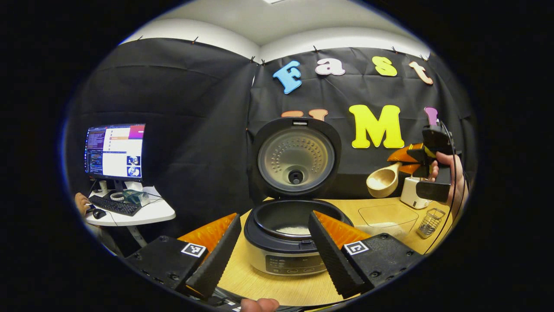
Of point column 159, row 154 and point column 185, row 128, which sits deeper in the scene? Reply in plain English. Point column 185, row 128 lies farther out.
Need depth of point column 385, row 160 from the camera. Answer in millimetres. Reply in plain English. Around 568 mm.
how far is point column 171, row 108 from point column 319, row 192 in real life
Answer in millimetres. Reply in plain English. Somewhere around 892 mm.
I'd like the distance from the camera to point column 289, row 131. Answer in millimetres. Reply in plain English. Depth: 286 mm.
what is distance of point column 319, row 192 to the camera
Answer in millimetres. Reply in plain English. About 366 mm.
